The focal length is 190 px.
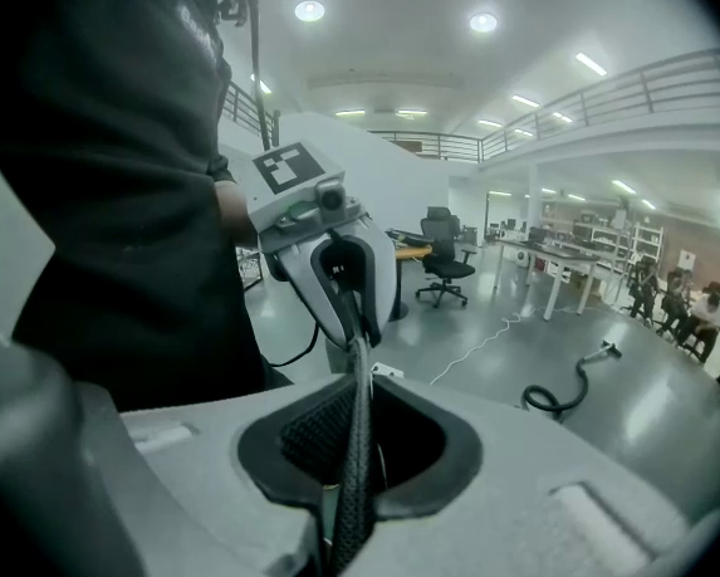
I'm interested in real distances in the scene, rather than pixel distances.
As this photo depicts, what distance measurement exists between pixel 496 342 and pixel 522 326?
50.0cm

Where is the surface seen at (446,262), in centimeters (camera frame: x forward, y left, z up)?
(214.9, -105.6, 31.5)

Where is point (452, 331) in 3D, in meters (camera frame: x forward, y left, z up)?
(1.621, -0.857, -0.403)

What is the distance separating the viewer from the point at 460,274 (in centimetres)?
191.9

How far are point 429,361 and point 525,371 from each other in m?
0.747

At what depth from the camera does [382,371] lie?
48.84 inches

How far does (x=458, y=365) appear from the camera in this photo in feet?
4.059

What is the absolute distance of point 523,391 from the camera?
909mm

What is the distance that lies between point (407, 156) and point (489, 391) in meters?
4.279

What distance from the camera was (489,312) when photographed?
1863mm

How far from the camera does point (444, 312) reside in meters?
1.954

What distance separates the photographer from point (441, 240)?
2.162m

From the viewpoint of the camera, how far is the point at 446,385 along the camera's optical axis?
1.083 meters
